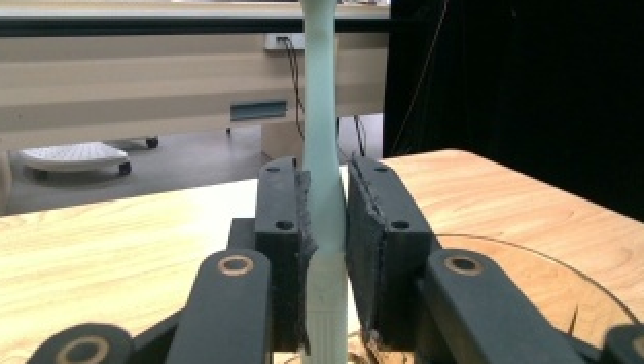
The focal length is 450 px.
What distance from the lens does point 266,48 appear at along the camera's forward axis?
1486 millimetres

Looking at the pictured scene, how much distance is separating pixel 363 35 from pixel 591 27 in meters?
0.72

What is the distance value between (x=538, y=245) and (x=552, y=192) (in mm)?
129

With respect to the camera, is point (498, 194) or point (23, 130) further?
point (23, 130)

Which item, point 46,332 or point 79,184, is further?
point 79,184

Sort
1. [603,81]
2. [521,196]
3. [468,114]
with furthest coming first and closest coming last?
[468,114] → [603,81] → [521,196]

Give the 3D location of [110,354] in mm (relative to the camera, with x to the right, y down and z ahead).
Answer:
(-26, 22, 54)

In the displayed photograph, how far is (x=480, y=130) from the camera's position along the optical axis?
1526mm

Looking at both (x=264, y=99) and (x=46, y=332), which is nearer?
(x=46, y=332)

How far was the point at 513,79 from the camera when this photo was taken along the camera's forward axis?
1399mm

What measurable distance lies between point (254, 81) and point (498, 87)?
31.06 inches

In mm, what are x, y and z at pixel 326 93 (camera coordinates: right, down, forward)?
(1, -20, 101)

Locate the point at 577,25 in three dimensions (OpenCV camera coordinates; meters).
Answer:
(0.656, -0.406, 1.209)

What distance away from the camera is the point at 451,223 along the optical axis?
0.41 meters

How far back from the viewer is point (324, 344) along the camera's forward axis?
10.7 centimetres

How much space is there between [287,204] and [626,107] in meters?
1.30

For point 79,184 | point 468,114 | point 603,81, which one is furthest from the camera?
point 79,184

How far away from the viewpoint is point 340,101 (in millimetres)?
1710

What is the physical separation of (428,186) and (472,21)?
1.11 m

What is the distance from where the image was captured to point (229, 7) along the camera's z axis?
1315 mm

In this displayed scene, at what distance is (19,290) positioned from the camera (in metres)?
0.27

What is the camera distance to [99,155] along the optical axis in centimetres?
185.0

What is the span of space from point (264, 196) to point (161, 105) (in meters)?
1.43
